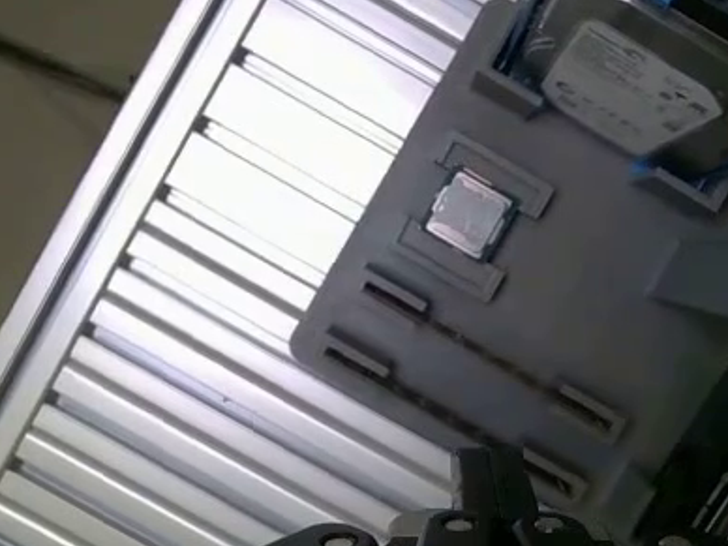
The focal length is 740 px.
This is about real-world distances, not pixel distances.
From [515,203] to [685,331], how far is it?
4.24 inches

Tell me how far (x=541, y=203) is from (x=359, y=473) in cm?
16.5

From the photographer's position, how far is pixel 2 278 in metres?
1.211

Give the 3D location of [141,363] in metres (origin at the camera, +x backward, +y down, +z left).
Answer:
(-0.389, 0.046, 0.112)

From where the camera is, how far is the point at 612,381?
35.9cm

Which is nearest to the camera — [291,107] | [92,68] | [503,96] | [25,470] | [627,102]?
[627,102]

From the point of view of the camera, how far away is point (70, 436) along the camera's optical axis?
15.47 inches

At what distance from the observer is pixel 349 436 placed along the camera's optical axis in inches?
15.00

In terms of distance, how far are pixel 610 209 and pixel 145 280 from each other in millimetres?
236

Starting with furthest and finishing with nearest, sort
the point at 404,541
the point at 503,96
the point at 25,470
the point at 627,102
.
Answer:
1. the point at 25,470
2. the point at 503,96
3. the point at 627,102
4. the point at 404,541

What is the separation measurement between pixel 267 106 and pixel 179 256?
0.287ft

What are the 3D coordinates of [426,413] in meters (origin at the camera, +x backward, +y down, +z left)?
(-0.366, 0.070, -0.031)

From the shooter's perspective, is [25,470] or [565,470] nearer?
[565,470]

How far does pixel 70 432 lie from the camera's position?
0.393m

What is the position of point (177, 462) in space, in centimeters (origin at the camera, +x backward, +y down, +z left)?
(-38.9, 9.7, 9.5)

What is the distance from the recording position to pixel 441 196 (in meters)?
0.351

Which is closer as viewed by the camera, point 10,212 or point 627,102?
point 627,102

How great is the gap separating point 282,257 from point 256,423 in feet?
0.280

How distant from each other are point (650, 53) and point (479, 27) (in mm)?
135

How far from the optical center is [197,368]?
386 mm

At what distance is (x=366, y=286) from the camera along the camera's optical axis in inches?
13.76

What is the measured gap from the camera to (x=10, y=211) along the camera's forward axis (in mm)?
1202
